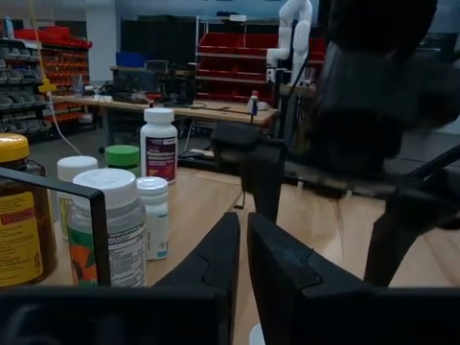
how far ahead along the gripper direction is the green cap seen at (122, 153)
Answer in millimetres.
293 millimetres
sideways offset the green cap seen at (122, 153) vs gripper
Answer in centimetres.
13.7 centimetres left
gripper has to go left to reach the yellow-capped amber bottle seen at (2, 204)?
yes
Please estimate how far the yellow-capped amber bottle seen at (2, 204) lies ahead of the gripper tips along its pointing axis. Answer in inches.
5.4 inches
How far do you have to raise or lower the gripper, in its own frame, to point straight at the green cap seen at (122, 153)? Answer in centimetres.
5.6 centimetres down
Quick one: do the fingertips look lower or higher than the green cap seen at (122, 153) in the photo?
lower
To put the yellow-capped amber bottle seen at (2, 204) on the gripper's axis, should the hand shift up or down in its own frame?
down
